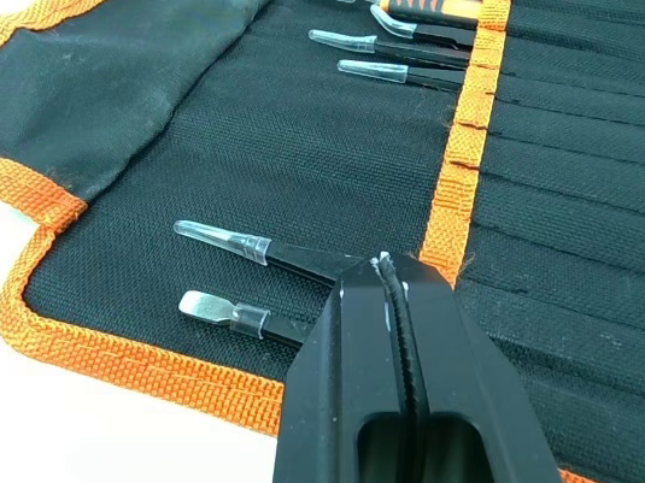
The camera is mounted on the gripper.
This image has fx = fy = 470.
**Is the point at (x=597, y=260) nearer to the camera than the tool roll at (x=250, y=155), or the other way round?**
point at (x=597, y=260)

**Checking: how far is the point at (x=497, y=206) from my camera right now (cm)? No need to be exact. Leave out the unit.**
12

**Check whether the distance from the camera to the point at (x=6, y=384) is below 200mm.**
Yes

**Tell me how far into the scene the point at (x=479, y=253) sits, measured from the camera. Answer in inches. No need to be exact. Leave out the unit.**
4

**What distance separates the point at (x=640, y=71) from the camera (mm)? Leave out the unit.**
151

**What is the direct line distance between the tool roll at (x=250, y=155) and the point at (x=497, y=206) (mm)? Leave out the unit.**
67

